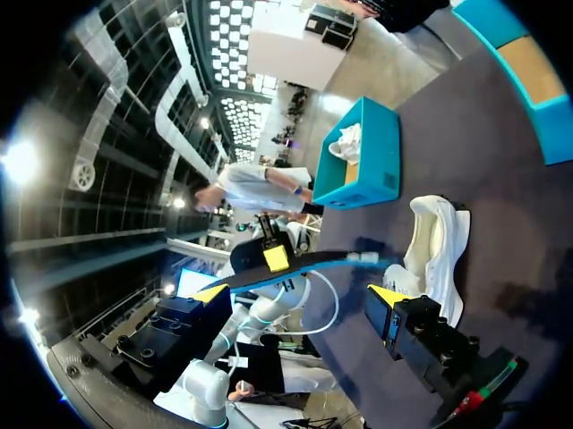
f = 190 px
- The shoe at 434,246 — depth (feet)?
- 0.9 ft
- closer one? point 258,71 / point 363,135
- point 363,135
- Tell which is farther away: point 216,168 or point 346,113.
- point 216,168
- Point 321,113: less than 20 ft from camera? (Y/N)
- Y
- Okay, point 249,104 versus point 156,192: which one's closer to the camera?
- point 156,192
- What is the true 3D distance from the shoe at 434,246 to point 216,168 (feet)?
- 27.4 ft
